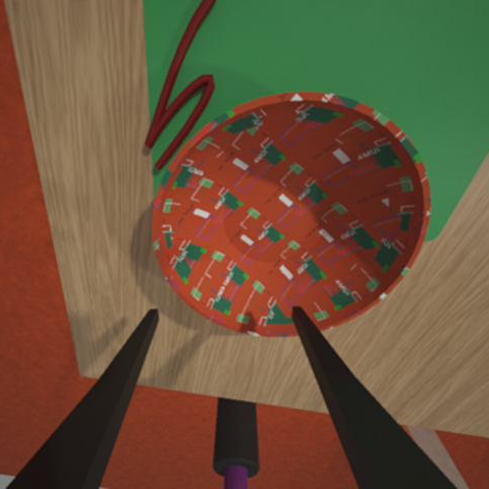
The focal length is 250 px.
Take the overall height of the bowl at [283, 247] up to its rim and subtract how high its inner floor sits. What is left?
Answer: 5.0 centimeters.
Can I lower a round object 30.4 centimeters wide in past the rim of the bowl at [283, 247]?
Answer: No.
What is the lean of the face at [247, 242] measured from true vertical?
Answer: 90°.
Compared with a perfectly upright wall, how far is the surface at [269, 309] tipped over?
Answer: 41°.
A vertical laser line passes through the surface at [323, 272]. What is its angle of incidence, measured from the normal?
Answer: 39°.
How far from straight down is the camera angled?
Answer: 30°.
